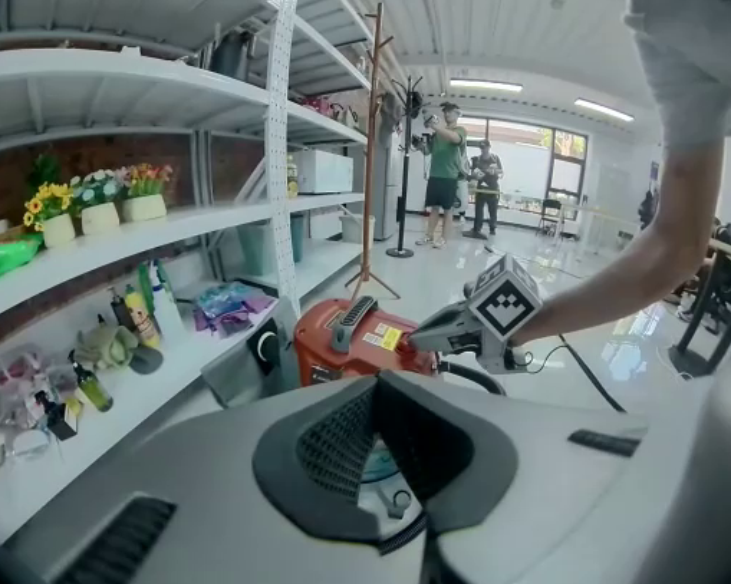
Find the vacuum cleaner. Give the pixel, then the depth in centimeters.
column 342, row 332, 34.9 centimetres
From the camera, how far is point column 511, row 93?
roughly 285.2 centimetres
